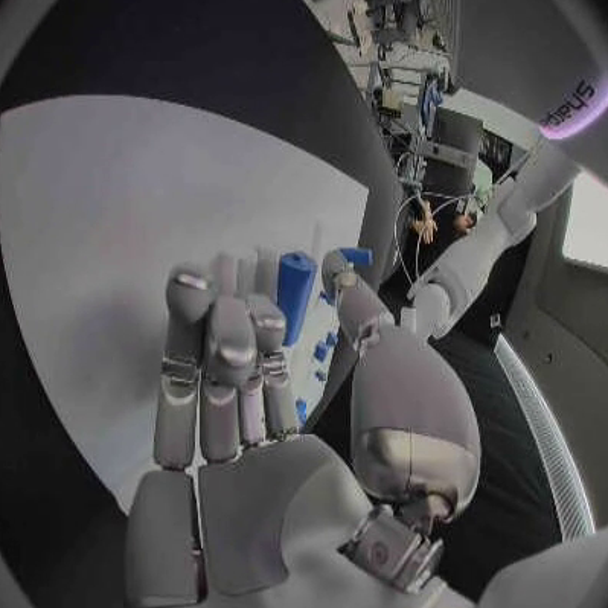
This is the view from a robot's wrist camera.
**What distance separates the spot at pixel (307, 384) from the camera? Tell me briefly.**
Relative to the camera, the spot at pixel (307, 384) sits at a depth of 13.6 in.

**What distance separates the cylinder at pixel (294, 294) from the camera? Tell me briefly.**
Relative to the camera, the cylinder at pixel (294, 294) sits at a depth of 6.4 in.

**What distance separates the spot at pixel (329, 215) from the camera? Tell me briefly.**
Relative to the camera, the spot at pixel (329, 215) sits at a depth of 9.1 in.

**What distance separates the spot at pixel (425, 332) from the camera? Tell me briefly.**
Relative to the camera, the spot at pixel (425, 332) sits at a depth of 14.2 in.

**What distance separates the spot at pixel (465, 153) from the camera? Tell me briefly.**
Relative to the camera, the spot at pixel (465, 153) sits at a depth of 33.2 in.

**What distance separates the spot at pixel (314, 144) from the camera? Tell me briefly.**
Relative to the camera, the spot at pixel (314, 144) sits at a depth of 6.8 in.

